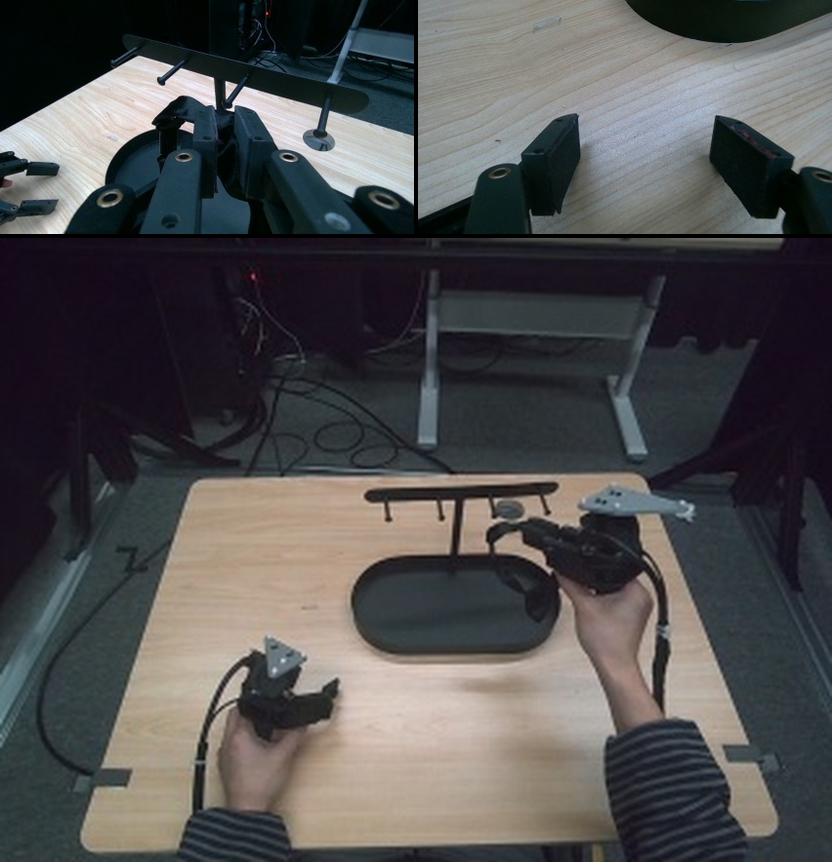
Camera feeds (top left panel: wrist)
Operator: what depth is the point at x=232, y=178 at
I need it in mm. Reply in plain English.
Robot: The distance between the lens and the point at x=232, y=178 is 94 millimetres.
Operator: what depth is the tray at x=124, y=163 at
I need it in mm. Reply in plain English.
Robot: The distance between the lens and the tray at x=124, y=163 is 351 millimetres.
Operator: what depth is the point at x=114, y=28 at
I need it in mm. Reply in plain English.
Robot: The distance between the lens and the point at x=114, y=28 is 1222 millimetres.
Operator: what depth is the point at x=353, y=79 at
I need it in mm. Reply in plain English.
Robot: The distance between the lens and the point at x=353, y=79 is 1526 millimetres.
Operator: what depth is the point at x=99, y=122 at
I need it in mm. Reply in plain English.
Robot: The distance between the lens and the point at x=99, y=122 is 440 millimetres.
